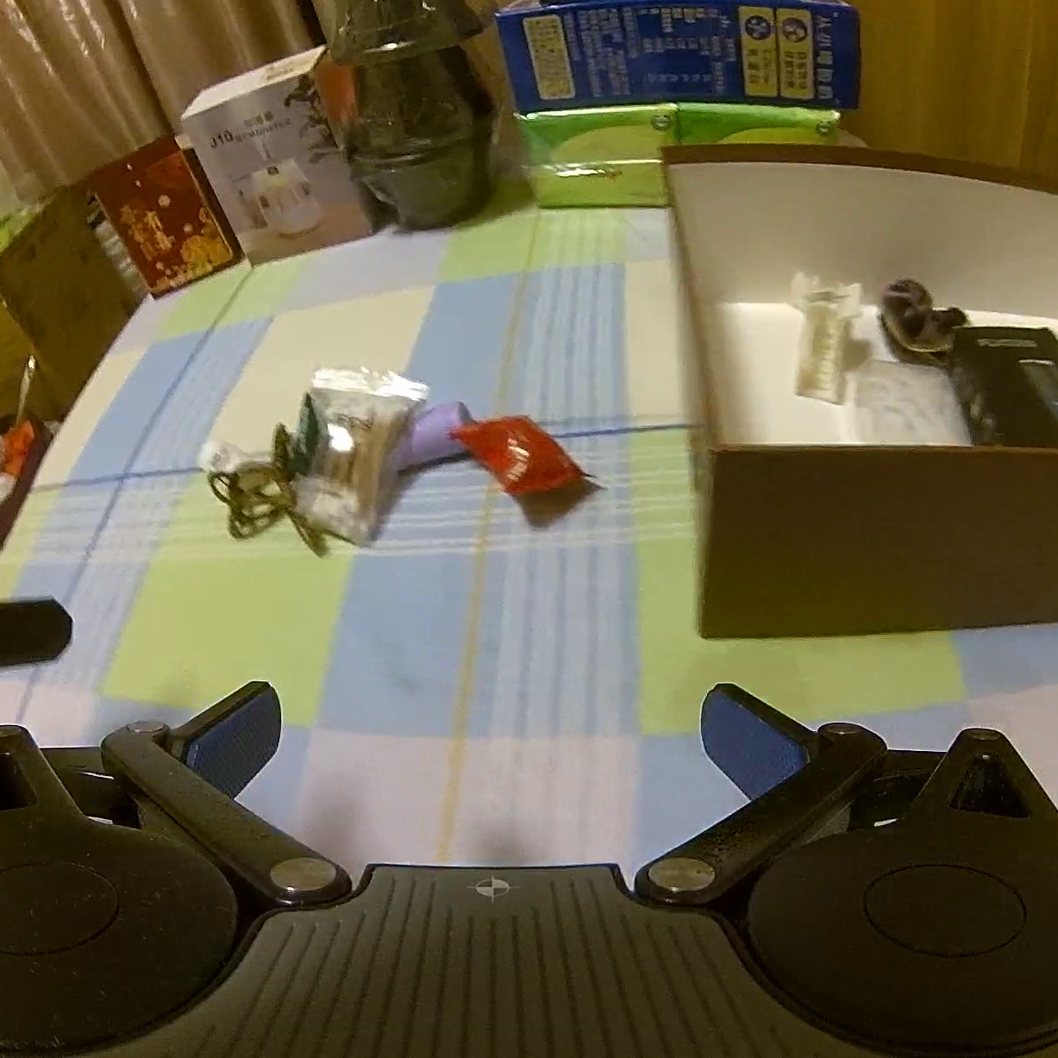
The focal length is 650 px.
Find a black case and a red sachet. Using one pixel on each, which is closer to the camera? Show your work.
Black case: at (1037, 386), depth ≈ 23.2 cm
Red sachet: at (520, 455), depth ≈ 30.4 cm
Depths: 23.2 < 30.4
Closer: black case
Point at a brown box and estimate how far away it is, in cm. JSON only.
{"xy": [925, 533], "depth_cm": 17.9}
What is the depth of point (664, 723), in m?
0.24
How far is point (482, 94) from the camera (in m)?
0.44
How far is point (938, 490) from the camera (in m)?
0.16
